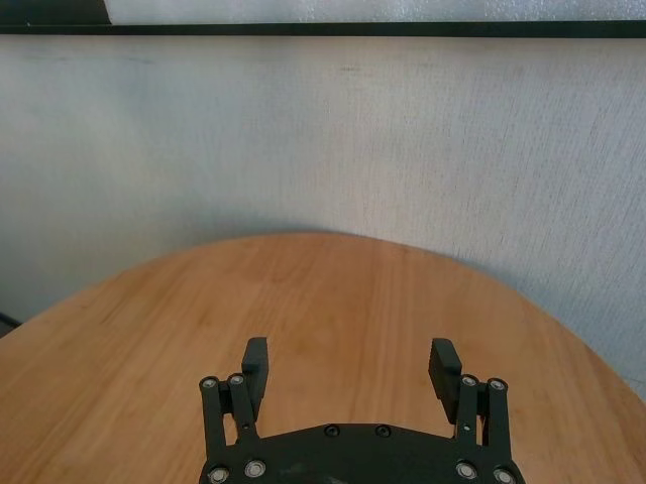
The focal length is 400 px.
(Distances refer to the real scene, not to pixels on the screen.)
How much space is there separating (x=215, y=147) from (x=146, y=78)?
133mm

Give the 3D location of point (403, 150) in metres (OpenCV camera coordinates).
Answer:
(0.088, -0.103, 0.437)

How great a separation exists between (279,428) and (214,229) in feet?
1.364

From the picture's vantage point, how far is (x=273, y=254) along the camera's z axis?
1.632ft

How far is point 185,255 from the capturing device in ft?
1.656

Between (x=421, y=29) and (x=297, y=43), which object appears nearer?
(x=421, y=29)

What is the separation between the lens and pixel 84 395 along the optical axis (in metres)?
0.333

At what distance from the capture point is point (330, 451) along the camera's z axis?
0.105m

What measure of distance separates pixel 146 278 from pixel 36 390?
159 mm

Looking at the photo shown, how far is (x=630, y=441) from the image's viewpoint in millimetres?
278

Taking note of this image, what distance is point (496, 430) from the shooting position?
11.8 centimetres

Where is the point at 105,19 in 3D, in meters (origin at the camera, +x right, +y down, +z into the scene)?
(-0.278, -0.287, 0.504)

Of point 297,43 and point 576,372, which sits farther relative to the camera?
point 297,43

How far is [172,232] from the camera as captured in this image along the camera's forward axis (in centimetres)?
71.1

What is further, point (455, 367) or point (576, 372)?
point (576, 372)

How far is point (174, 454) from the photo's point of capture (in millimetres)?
287

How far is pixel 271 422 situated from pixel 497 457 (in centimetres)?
23.4

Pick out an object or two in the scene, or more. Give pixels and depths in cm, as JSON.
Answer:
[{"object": "grey wall", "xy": [323, 132], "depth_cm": 47.1}]
